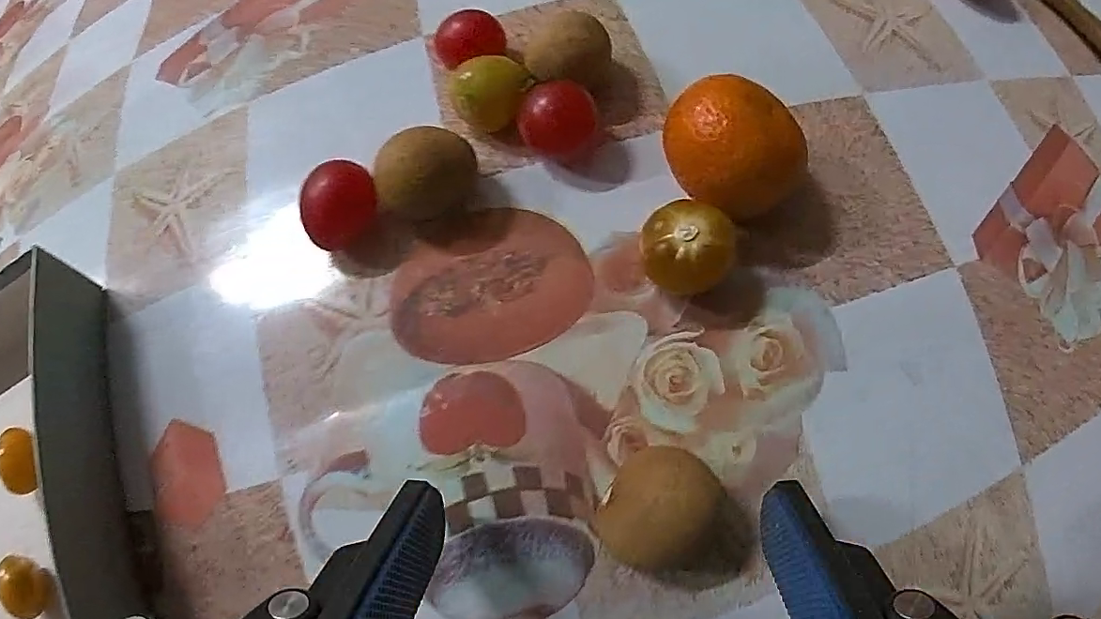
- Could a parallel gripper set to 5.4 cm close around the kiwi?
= Yes
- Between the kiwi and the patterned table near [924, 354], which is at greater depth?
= patterned table
